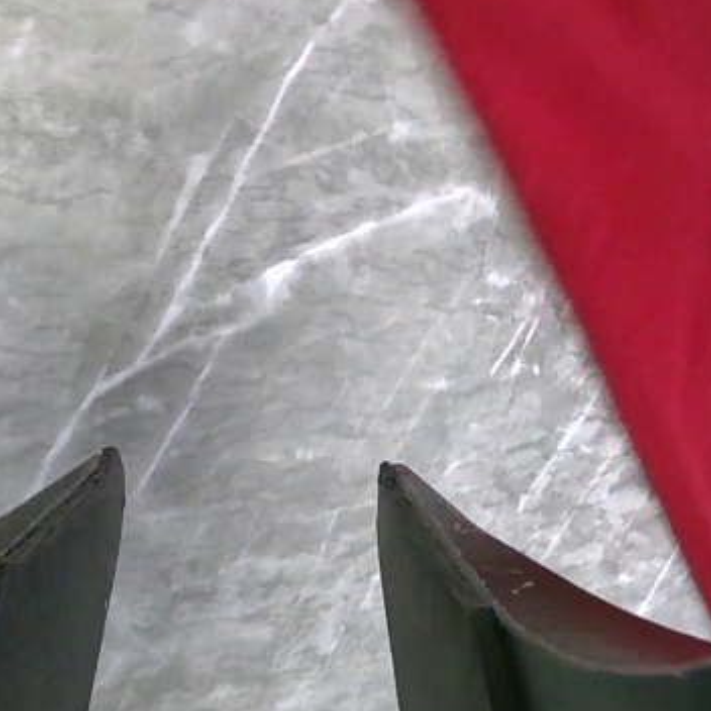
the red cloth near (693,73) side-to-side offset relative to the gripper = Right 16.4 centimeters.
